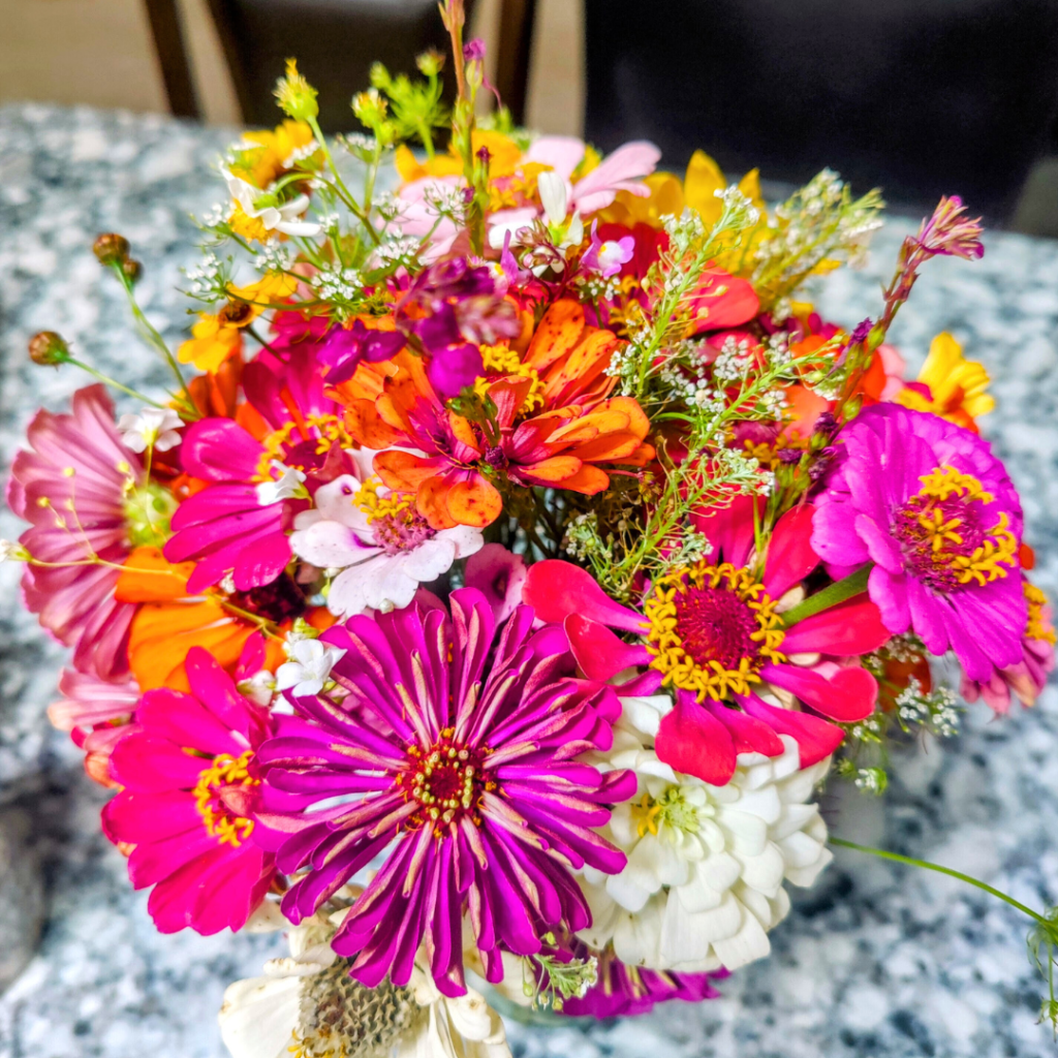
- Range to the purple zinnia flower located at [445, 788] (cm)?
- 25 centimetres
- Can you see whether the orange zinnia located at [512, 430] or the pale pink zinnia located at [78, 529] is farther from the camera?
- the pale pink zinnia
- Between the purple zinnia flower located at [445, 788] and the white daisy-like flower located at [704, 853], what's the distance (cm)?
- 6 centimetres
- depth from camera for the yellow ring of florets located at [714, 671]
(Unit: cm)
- 26 centimetres
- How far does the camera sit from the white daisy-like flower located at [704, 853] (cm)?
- 26 centimetres
